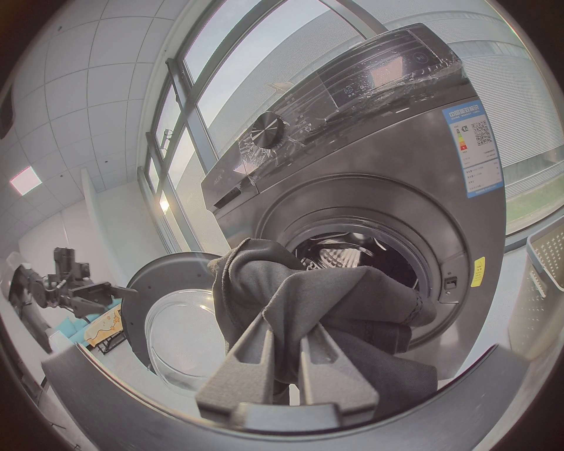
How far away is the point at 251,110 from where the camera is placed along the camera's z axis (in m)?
0.94

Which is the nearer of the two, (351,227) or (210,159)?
(351,227)

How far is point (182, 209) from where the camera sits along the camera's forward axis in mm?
2228

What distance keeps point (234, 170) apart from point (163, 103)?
103.58 inches

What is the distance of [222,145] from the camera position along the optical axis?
1230 millimetres

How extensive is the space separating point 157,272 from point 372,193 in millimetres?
440

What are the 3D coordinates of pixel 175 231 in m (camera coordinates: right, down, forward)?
(-2.167, 0.137, 2.686)

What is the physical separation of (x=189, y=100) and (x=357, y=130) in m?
1.88

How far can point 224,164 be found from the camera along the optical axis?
314 mm

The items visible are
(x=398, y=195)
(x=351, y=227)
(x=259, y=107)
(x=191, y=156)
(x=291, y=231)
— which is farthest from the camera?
(x=191, y=156)

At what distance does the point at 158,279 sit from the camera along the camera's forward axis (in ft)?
0.90

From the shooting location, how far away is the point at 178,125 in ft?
4.75

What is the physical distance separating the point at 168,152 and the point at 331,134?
2587 millimetres

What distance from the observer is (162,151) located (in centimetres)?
191.2

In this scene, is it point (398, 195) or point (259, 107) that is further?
point (259, 107)

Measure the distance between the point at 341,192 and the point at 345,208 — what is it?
2.6cm

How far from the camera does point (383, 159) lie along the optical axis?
0.16 meters

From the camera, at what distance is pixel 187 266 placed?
30.3 centimetres

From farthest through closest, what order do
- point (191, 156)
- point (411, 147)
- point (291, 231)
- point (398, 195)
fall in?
1. point (191, 156)
2. point (291, 231)
3. point (398, 195)
4. point (411, 147)

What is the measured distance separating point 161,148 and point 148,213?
186.4 cm

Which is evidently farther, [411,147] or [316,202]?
[316,202]

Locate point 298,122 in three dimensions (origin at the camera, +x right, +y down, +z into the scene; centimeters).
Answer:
(2.1, -14.5, 19.2)

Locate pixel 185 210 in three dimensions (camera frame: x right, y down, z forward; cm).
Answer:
(-154.8, -22.3, 216.7)
